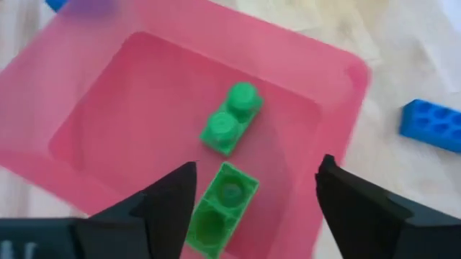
- Would someone who claims the pink tray at column 116, row 85 lies left of the image centre be mistaken?
A: yes B: no
- B
- If this image were split down the middle into two tiles, which tile would lack the blue block at column 431, row 121, right or left?
A: left B: right
- A
- In the horizontal range covered by the blue block at column 431, row 121 and the green block at column 220, row 209, is the green block at column 220, row 209 at the left or right end?
A: left B: right
- A
